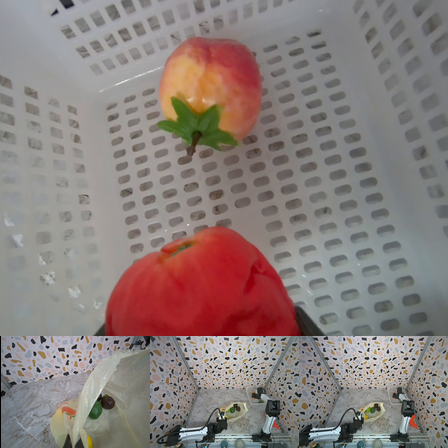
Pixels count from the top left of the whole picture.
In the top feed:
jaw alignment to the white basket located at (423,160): right: 5 in / up: 2 in
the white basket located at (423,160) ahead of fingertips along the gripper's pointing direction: 2 in
